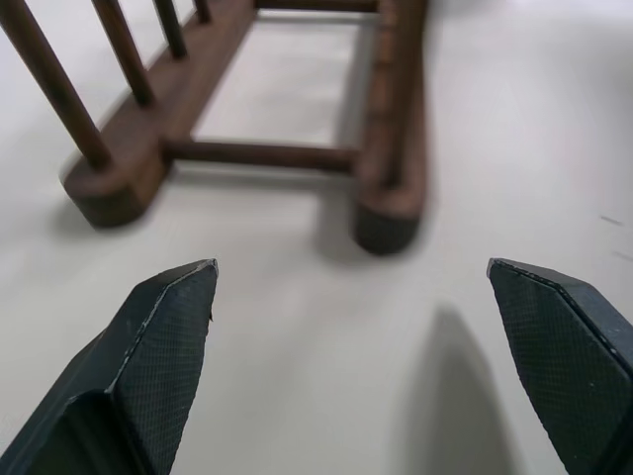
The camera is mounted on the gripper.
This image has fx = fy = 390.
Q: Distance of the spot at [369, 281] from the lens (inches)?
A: About 4.9 inches from the camera.
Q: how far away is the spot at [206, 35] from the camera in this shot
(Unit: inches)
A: 8.2 inches from the camera.
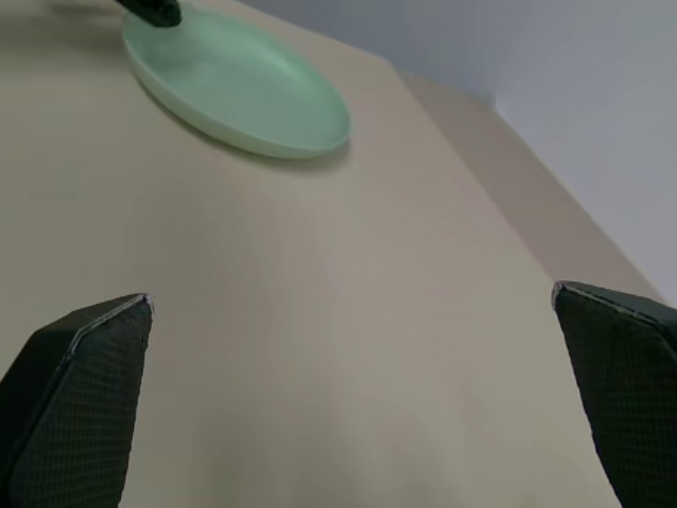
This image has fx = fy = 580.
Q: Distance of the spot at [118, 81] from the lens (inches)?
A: About 16.1 inches from the camera.
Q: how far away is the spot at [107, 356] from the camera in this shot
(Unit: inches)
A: 3.1 inches from the camera.
